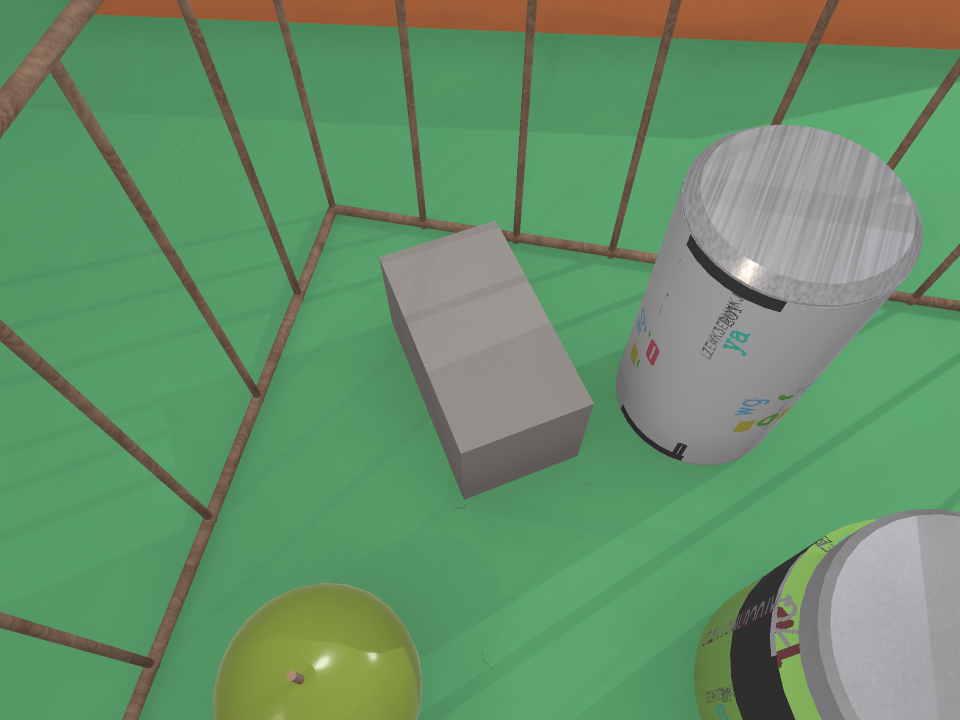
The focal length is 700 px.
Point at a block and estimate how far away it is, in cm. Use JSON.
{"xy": [485, 358], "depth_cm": 25.5}
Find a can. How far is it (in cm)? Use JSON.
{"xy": [761, 286], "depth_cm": 18.4}
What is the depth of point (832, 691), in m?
0.15
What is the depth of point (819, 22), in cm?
22.0
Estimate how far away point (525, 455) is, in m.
0.26
